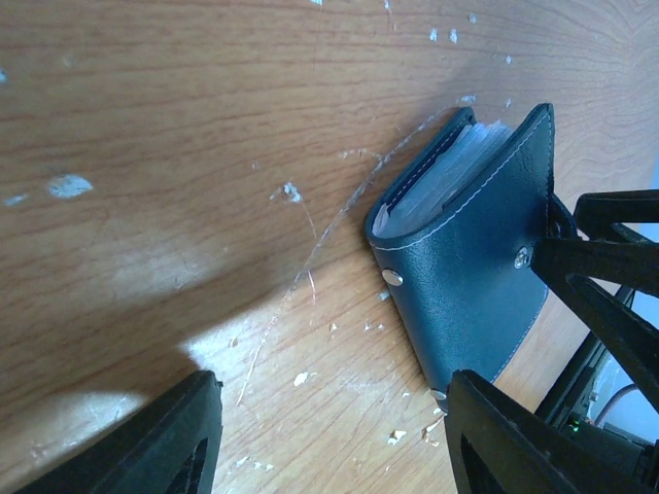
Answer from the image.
the card holder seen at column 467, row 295 forward separation from the jaw tips along the gripper's pointing direction: 46 millimeters
the card holder left-right offset from the gripper axis: right: 46 millimeters
